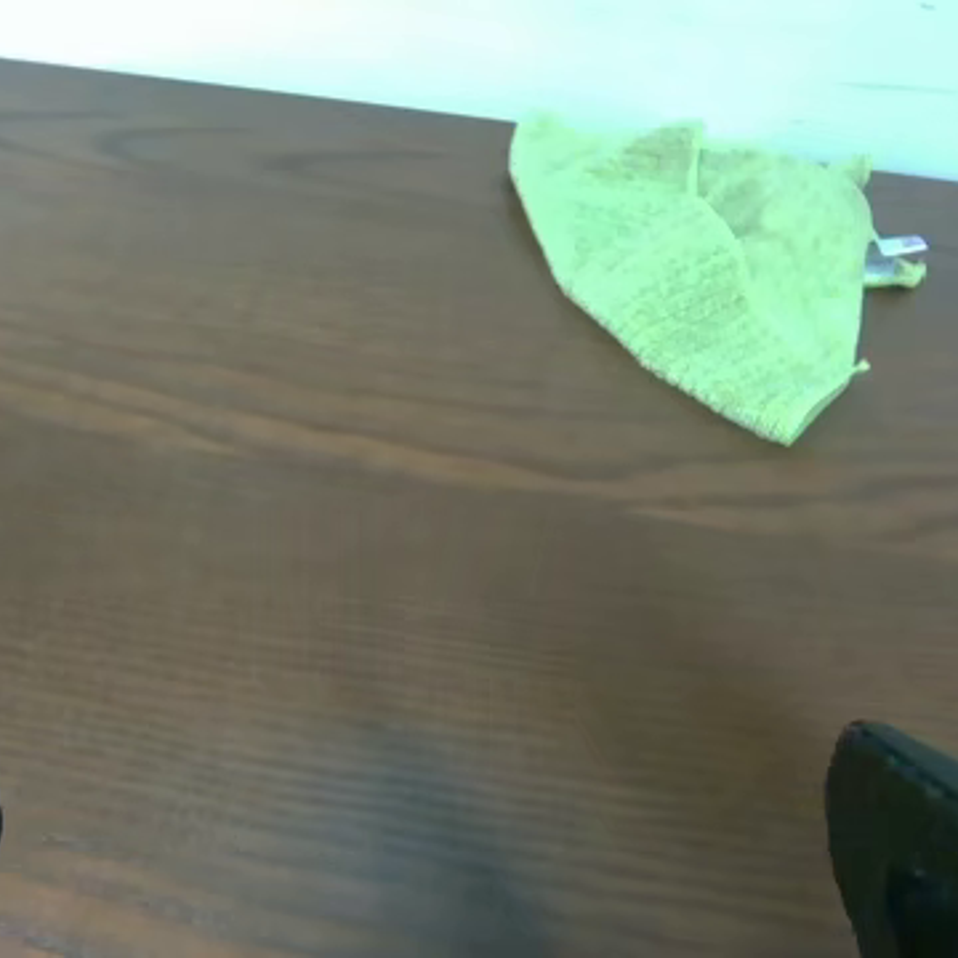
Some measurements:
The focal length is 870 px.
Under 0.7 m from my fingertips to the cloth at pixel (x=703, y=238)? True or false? True.
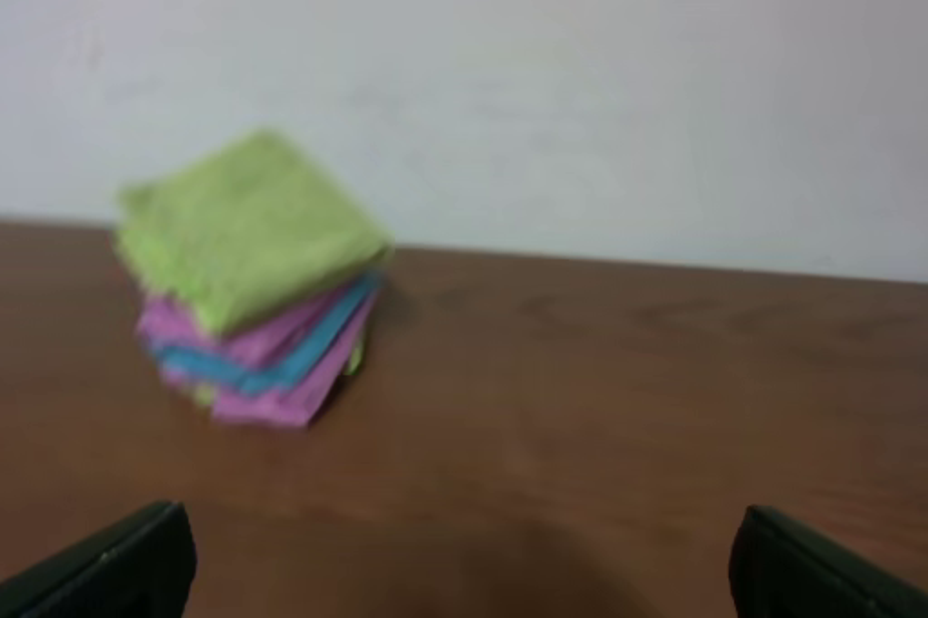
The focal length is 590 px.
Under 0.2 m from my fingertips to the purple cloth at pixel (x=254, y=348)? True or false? False.
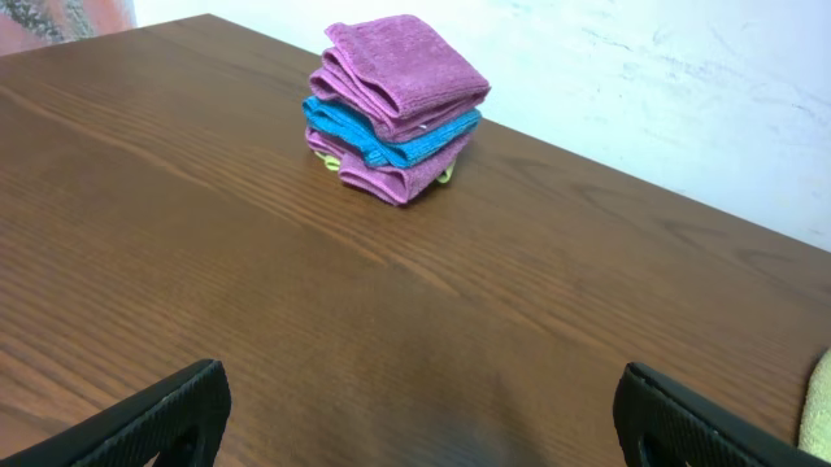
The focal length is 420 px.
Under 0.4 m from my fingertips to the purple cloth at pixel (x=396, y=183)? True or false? True.
